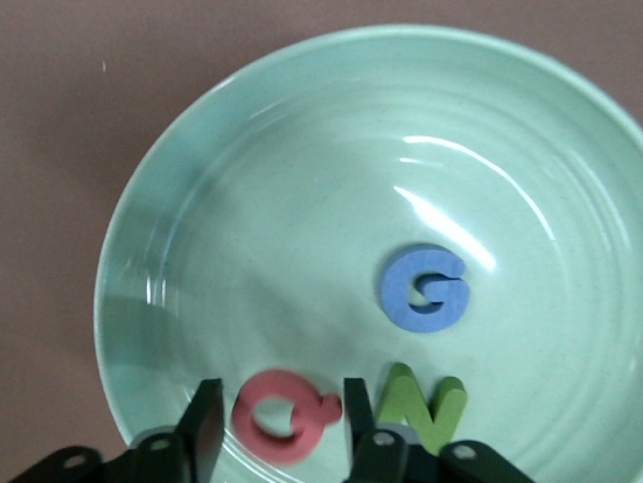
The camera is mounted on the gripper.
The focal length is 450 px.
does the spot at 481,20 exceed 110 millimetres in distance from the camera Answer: Yes.
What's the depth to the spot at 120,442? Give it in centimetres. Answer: 18.3 centimetres.
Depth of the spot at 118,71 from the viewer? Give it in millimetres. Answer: 154 millimetres.
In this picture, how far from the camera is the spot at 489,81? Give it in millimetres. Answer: 138 millimetres.
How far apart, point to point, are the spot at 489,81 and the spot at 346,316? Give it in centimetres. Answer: 9.2 centimetres.
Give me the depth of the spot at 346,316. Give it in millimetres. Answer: 165 millimetres.
